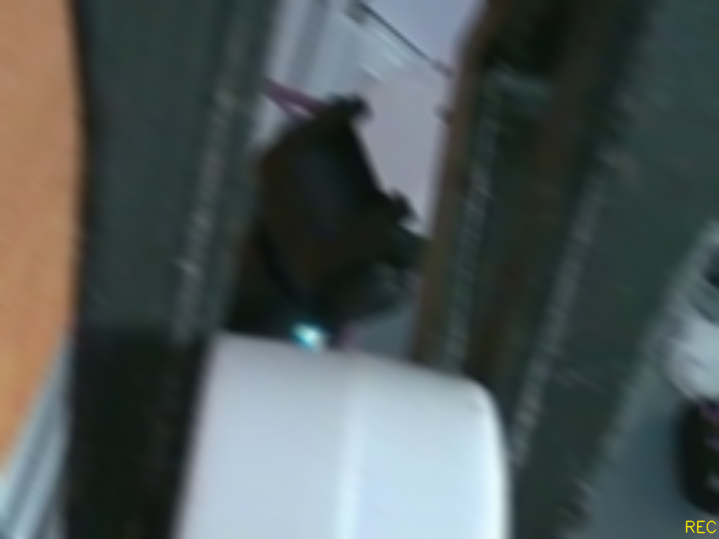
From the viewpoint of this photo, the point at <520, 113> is 4 in away.
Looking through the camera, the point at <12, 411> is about 18 in away.
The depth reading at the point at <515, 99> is 4 in.
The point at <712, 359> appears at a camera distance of 36 in.
